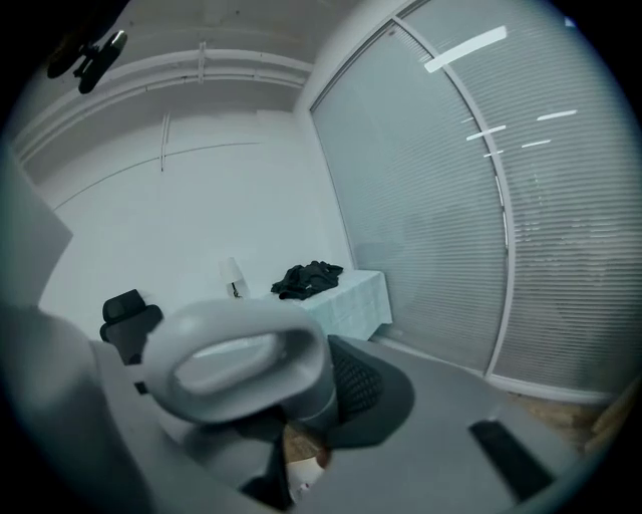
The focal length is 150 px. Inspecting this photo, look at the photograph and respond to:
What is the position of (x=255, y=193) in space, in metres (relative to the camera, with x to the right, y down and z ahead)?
(-0.569, -0.550, 1.139)

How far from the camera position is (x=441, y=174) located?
0.57 m

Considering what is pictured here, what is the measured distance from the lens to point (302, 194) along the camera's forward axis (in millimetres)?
1354

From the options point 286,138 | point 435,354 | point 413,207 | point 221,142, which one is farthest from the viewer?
point 286,138

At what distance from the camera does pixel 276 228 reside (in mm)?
1228

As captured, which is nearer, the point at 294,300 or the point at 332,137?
the point at 294,300

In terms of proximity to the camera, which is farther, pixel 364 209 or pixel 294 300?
pixel 364 209

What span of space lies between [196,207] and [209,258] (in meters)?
0.41

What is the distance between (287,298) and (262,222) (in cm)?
65.5

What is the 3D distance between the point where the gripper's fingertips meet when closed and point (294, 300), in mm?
843

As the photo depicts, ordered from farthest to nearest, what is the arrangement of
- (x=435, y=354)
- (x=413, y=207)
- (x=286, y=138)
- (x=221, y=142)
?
1. (x=286, y=138)
2. (x=221, y=142)
3. (x=435, y=354)
4. (x=413, y=207)

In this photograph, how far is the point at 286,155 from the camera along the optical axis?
1.27 meters

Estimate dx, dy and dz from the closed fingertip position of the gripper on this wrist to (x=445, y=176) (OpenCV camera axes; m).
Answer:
(0.597, -0.455, 0.452)

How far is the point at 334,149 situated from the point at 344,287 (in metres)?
1.09

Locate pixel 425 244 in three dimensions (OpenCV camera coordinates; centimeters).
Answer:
(58.1, -8.4, 76.4)

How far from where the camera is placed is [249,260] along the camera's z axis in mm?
1115

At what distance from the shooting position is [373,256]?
1.12 meters

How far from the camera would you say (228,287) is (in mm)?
1027

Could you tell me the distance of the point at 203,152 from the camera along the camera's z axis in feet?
2.95

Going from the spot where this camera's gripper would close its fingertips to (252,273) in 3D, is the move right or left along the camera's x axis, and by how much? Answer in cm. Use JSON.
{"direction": "left", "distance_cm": 55.6}

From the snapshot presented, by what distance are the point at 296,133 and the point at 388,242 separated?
1469 mm

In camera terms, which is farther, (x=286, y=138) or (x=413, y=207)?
(x=286, y=138)

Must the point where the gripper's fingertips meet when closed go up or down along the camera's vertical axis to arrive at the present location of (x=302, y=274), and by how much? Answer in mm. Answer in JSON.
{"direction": "down", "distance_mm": 60}

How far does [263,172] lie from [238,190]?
28.0cm

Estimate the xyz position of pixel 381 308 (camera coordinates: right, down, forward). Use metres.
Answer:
(0.430, 0.367, 1.052)

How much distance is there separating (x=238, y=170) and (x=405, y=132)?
4.076ft

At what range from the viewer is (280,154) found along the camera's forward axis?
1.24 metres
